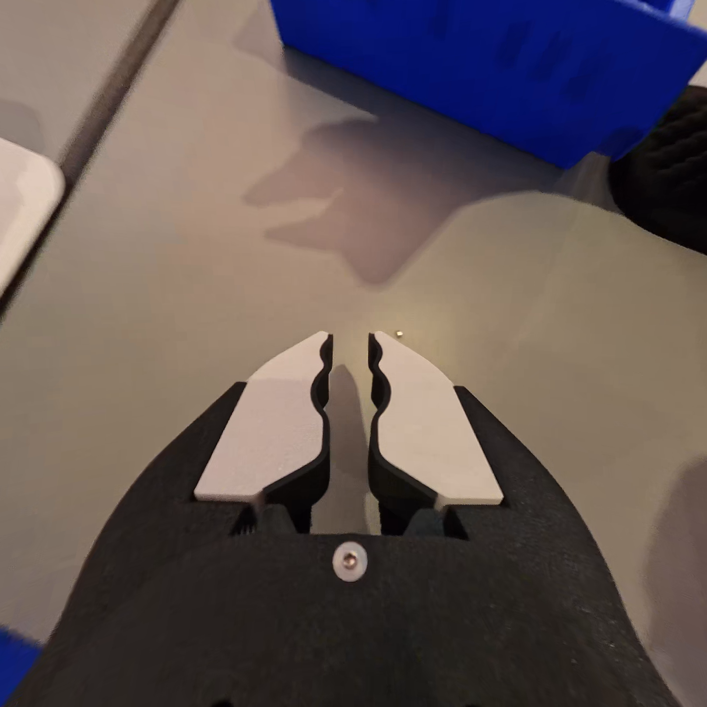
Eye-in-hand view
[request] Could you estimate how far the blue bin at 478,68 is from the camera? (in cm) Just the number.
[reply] 20.2
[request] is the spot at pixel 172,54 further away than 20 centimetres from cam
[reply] Yes
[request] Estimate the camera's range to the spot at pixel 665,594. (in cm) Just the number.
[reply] 20.5
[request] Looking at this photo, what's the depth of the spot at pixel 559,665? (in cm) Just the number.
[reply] 4.0
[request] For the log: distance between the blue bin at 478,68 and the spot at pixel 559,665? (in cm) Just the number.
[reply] 29.2
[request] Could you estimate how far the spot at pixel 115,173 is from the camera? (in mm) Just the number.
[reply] 235
